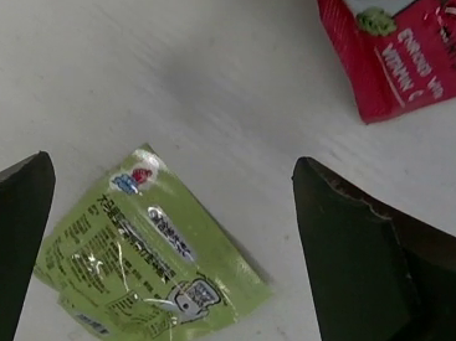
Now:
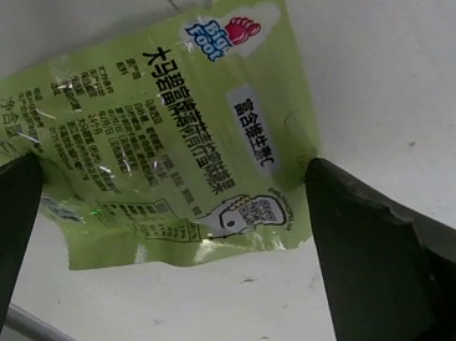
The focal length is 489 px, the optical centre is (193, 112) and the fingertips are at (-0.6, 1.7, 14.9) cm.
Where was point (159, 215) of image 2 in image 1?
[140, 307]
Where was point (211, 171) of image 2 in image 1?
[157, 266]
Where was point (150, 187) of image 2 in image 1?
[123, 283]
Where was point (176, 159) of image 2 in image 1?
[131, 260]
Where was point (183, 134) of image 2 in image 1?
[130, 242]
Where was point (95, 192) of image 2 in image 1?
[98, 296]
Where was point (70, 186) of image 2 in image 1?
[86, 297]
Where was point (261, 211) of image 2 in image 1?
[202, 293]
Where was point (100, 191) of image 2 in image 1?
[100, 294]
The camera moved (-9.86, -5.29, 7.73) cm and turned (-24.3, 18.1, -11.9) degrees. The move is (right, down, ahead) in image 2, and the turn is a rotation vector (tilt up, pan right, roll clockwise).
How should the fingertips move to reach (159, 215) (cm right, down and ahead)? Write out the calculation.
Match in image 1: (140, 307)
Lens distortion: small
Without the rotation = (140, 307) rotated by (24.3, -18.1, 11.9) degrees = (-39, 66)
Shift in x = -39 - 159 = -198 px
Pixels from centre = -39 - 193 = -232 px
Depth = (focal length * move right - pixels from centre * move ahead) / shift = (489 * (-9.86) - (-232) * 7.73) / (-198) = (-4821.54 - (-1793.36)) / (-198) = -3028.18 / (-198) = 15.3 cm
Right of the camera = (x - centre x) * depth / focal length = (159 - 193) * 15.3 / 489 = -1.1 cm
Down from the camera = (y - centre y) * depth / focal length = (215 - 112) * 15.3 / 489 = 3.2 cm
Offset = (right, down, depth) - fingertips = (-1.1, 3.2, 15.3) - (-0.6, 1.7, 14.9) = (-0.5, 1.5, 0.4) cm
Is that point where the fingertips would close? maybe
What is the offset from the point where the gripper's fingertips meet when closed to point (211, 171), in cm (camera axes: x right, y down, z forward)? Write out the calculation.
Match in image 1: (157, 266)
Lens distortion: small
Without the rotation = (157, 266) rotated by (24.3, -18.1, 11.9) degrees = (-16, 29)
Shift in x = -16 - 211 = -227 px
Pixels from centre = -16 - 193 = -209 px
Depth = (focal length * move right - pixels from centre * move ahead) / shift = (489 * (-9.86) - (-209) * 7.73) / (-227) = (-4821.54 - (-1615.57)) / (-227) = -3205.97 / (-227) = 14.1 cm
Right of the camera = (x - centre x) * depth / focal length = (211 - 193) * 14.1 / 489 = 0.5 cm
Down from the camera = (y - centre y) * depth / focal length = (171 - 112) * 14.1 / 489 = 1.7 cm
Offset = (right, down, depth) - fingertips = (0.5, 1.7, 14.1) - (-0.6, 1.7, 14.9) = (1.1, 0.0, -0.8) cm
Is that point where the fingertips would close? yes
